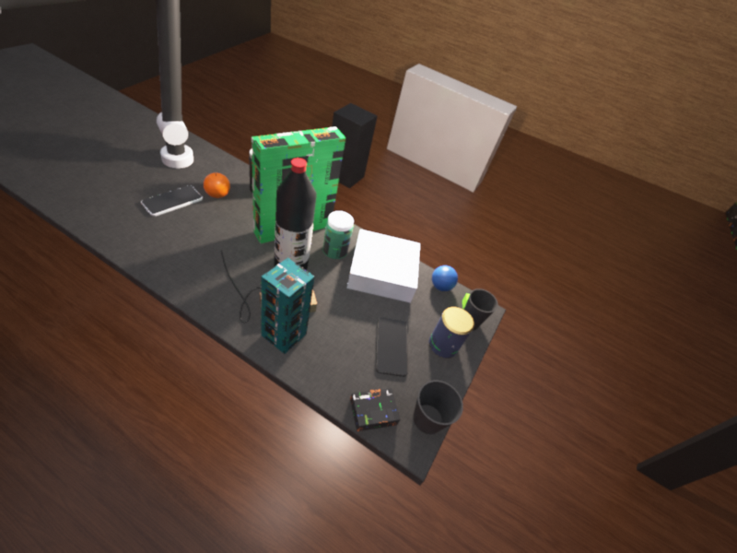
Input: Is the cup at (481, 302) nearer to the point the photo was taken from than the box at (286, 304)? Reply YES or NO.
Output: NO
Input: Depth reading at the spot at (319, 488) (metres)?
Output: 1.56
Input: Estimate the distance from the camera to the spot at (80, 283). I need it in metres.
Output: 1.95
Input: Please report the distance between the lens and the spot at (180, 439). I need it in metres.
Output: 1.58
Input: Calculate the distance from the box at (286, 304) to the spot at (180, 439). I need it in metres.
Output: 1.14
